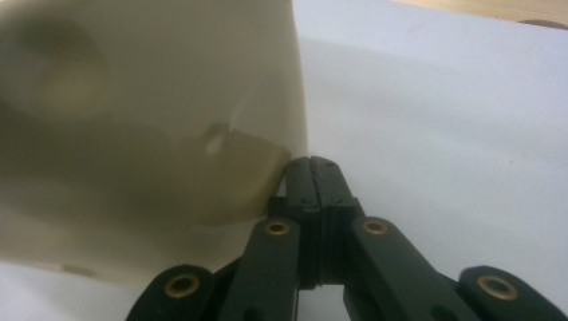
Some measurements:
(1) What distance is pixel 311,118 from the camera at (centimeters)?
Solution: 15.6 centimeters
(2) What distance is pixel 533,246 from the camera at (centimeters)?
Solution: 11.2 centimeters
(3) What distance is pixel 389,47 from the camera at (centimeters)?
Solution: 17.6 centimeters
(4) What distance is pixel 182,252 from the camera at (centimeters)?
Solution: 10.8 centimeters
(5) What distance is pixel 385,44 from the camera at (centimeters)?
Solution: 17.8 centimeters
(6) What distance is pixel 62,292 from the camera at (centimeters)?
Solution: 12.0 centimeters
